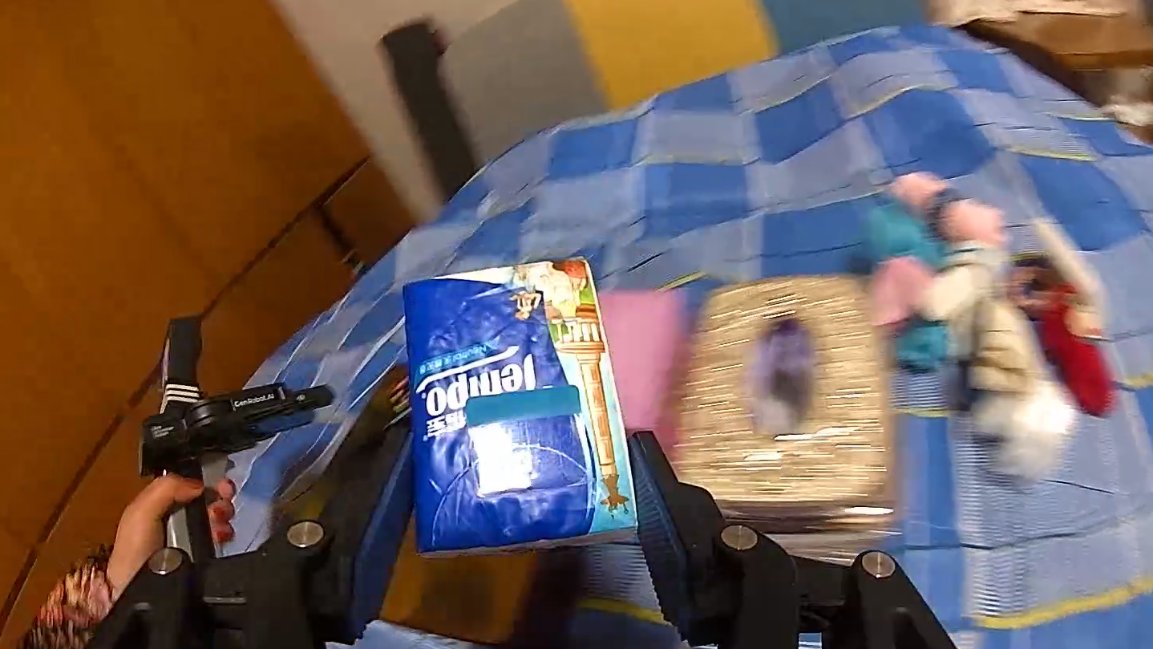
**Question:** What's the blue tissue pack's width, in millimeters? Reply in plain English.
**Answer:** Close to 48 millimetres.

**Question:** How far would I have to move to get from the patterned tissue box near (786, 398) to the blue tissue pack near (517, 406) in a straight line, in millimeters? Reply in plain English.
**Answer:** approx 168 millimetres

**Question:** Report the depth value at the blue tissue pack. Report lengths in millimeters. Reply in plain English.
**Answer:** Approximately 112 millimetres.

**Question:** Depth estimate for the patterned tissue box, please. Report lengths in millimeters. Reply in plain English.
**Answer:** Roughly 215 millimetres.

